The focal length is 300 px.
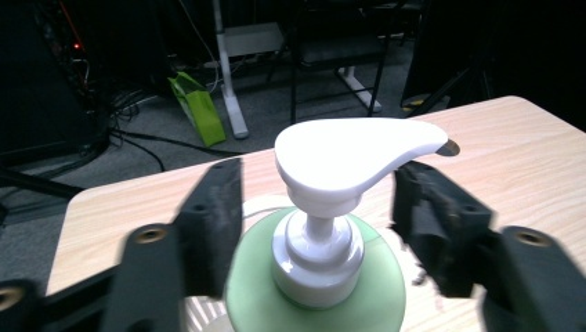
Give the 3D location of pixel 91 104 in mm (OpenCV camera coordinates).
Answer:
(-952, -293, 1410)

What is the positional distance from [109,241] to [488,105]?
65.4cm

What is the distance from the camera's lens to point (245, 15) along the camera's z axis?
151.8 centimetres

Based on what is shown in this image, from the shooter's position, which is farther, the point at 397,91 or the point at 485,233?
the point at 397,91

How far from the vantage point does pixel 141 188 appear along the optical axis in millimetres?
412

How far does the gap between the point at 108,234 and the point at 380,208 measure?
0.338m

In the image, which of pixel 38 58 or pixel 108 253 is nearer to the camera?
pixel 108 253

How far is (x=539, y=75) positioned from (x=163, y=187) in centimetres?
141.9

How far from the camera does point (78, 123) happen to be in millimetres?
1265

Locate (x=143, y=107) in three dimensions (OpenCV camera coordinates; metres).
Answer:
(-0.833, -0.328, 1.660)

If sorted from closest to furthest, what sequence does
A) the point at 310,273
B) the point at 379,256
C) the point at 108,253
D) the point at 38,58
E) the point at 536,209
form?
the point at 310,273 < the point at 379,256 < the point at 108,253 < the point at 536,209 < the point at 38,58

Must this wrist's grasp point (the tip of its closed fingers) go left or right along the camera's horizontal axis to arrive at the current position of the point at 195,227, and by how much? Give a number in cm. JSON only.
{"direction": "left", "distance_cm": 3.3}

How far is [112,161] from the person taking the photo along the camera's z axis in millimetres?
1345

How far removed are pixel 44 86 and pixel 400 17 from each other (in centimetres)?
215.5

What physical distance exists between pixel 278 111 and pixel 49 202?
108.1 centimetres

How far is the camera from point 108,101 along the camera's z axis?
5.184 ft

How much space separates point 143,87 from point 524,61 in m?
1.826

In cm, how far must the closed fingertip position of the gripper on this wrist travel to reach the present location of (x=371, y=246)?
4.9

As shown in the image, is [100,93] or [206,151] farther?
[100,93]

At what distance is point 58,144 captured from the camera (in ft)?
4.196

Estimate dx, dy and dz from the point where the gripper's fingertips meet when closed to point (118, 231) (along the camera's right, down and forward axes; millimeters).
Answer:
(-222, 72, 249)

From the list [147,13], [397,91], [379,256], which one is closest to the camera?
[379,256]

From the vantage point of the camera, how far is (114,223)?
1.218 ft

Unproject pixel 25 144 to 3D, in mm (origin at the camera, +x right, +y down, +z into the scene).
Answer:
(-1101, -89, 1224)

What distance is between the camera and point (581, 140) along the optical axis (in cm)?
48.8

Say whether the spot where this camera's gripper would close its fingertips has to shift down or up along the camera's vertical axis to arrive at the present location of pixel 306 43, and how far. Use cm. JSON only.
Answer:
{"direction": "up", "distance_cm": 52.3}

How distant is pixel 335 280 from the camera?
0.095 meters
